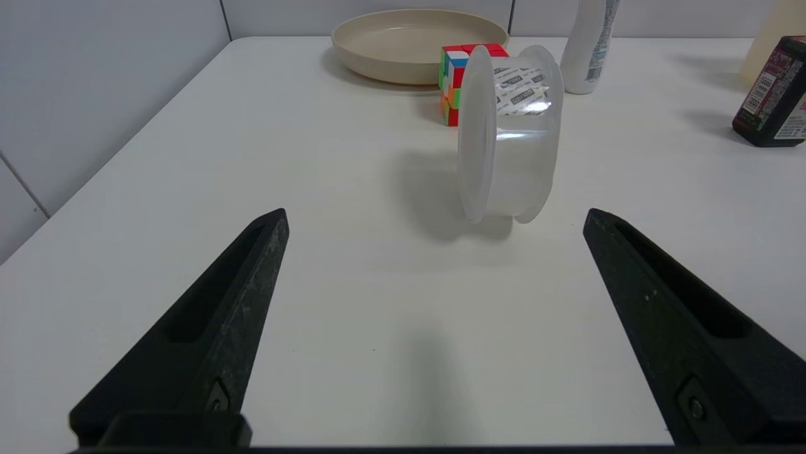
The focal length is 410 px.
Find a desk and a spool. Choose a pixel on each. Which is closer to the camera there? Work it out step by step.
Desk: pixel (352, 265), depth ≈ 25.1 cm
Spool: pixel (509, 135), depth ≈ 21.3 cm
Depths: 21.3 < 25.1
Closer to the camera: spool
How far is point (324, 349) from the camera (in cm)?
20.9
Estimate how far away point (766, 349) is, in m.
0.072
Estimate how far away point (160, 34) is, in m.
0.430
